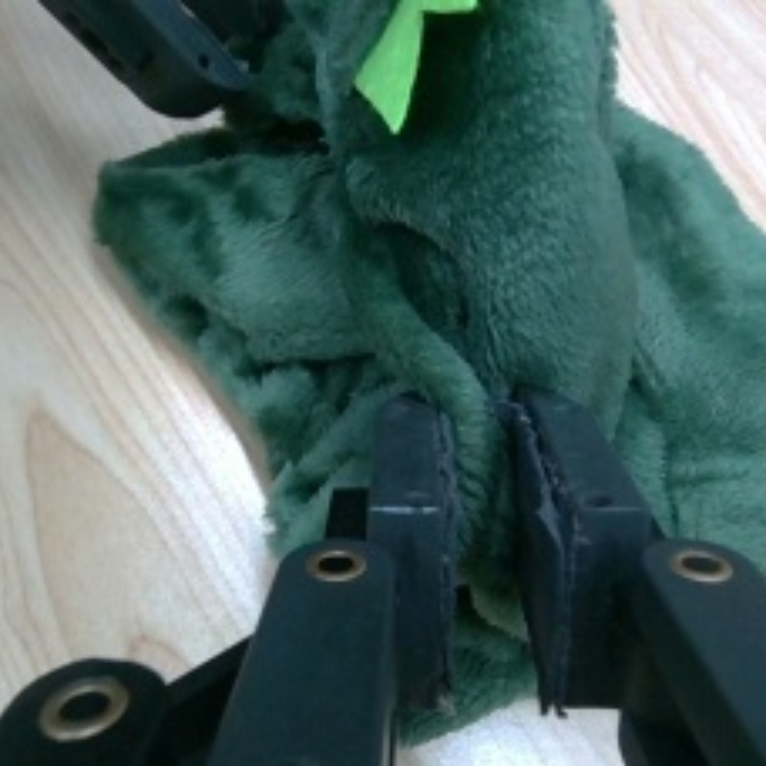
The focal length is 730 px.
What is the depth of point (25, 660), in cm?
14.0
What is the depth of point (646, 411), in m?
0.119
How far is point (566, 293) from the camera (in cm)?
9.9
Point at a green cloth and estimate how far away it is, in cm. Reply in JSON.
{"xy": [498, 250], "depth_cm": 9.9}
